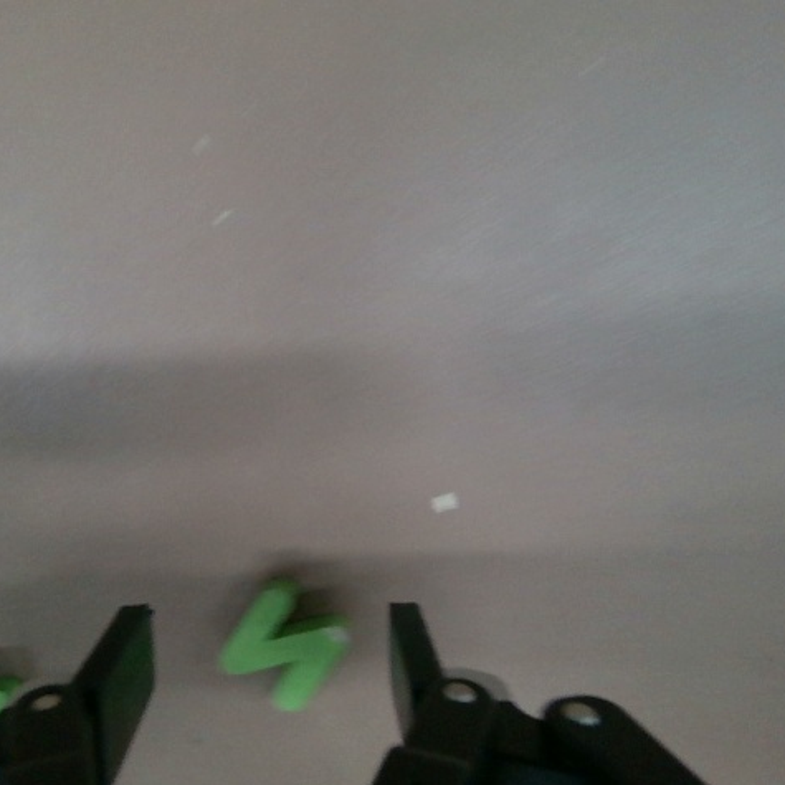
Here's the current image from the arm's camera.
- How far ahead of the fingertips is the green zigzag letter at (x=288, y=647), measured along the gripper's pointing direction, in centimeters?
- The green zigzag letter at (x=288, y=647): 2.4 cm.
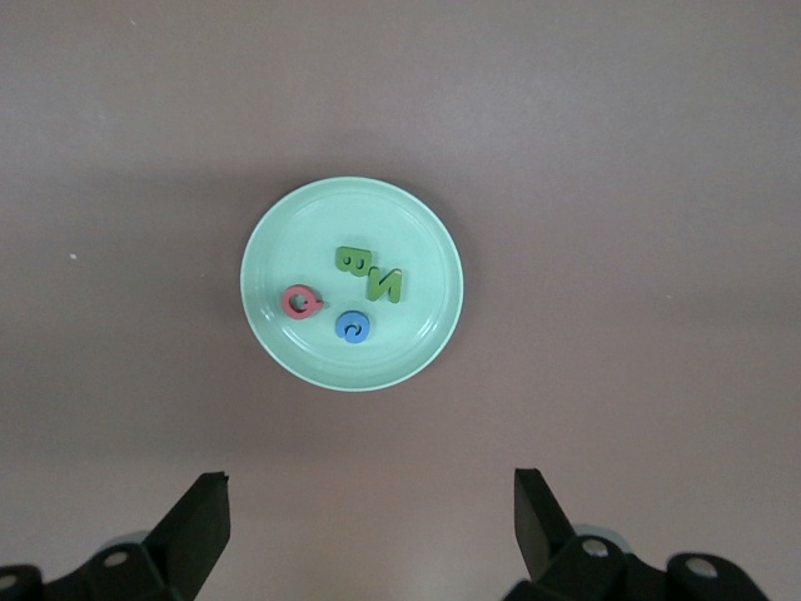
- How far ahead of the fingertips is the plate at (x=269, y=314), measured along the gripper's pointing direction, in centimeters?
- The plate at (x=269, y=314): 29.2 cm.
